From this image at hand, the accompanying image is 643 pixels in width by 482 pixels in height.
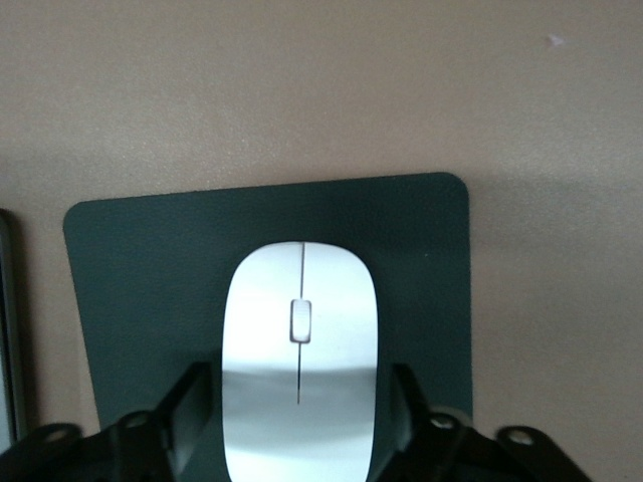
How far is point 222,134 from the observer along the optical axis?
0.499 feet

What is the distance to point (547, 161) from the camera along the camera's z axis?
0.15 meters

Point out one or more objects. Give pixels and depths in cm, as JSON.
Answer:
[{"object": "white mouse", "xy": [298, 340], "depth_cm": 14.3}, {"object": "dark grey mat", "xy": [151, 272], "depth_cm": 16.0}]

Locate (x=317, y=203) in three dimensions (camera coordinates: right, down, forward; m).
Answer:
(-0.003, -0.017, 0.156)

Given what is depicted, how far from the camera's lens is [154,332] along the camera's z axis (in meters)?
0.16

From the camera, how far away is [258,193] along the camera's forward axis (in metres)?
0.15

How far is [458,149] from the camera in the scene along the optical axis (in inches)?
6.06

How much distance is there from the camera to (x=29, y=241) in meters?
0.16

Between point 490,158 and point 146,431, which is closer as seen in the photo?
point 146,431

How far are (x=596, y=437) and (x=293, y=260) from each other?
0.16 meters

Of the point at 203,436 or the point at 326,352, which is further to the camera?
the point at 203,436

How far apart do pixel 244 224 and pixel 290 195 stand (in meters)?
0.02

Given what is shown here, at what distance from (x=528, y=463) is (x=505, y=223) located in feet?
0.30

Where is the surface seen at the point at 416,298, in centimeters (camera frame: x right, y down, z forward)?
(3.8, 2.2, 16.2)

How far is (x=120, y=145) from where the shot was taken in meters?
0.15

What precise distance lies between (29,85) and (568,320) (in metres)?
0.24

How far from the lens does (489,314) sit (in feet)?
0.54
